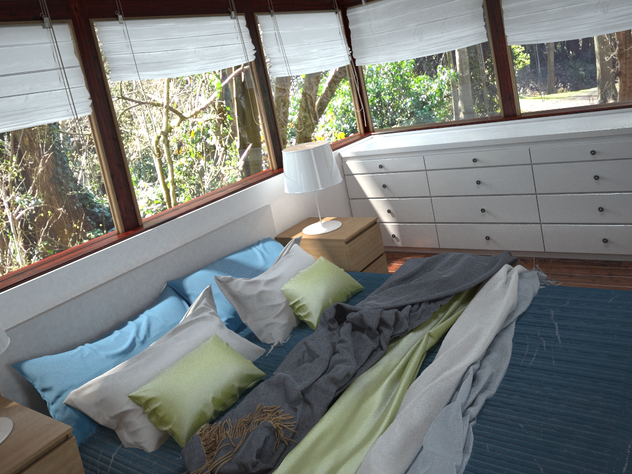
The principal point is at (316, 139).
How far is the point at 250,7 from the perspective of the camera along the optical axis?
4.01 m

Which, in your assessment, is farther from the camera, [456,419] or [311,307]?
[311,307]

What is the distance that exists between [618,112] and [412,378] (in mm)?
2718

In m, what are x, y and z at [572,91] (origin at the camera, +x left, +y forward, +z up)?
(-1.94, 4.07, 0.37)

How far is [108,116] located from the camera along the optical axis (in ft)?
9.84

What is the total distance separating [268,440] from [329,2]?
3.77 meters

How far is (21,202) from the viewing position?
259cm

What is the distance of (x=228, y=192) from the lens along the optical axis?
3.53 meters

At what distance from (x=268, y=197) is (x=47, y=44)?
68.0 inches

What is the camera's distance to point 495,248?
155 inches

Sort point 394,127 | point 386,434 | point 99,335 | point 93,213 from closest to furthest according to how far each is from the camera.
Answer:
1. point 386,434
2. point 99,335
3. point 93,213
4. point 394,127

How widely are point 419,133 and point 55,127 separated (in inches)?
118

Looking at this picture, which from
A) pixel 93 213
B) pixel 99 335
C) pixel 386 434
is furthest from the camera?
pixel 93 213

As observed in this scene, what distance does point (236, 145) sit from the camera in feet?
12.4

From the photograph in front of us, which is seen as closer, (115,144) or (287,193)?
(115,144)

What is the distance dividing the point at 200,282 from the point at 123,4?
166cm

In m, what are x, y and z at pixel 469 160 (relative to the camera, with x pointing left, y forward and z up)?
(-1.12, 3.90, -0.16)

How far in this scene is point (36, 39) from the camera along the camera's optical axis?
2.68 metres

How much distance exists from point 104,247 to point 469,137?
8.62 feet

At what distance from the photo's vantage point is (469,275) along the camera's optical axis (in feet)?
8.94

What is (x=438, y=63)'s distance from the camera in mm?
4630

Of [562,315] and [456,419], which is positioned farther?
[562,315]

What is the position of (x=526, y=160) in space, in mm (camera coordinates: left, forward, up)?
(-1432, 3671, -146)
